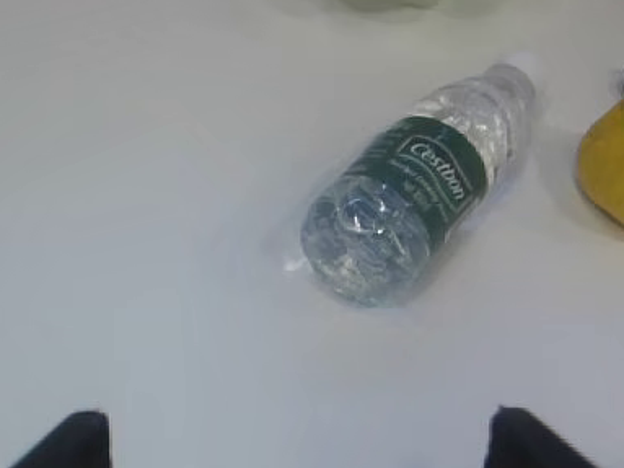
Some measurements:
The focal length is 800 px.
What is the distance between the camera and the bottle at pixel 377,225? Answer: 36.3 centimetres
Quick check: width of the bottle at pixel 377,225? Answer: 5.8 centimetres
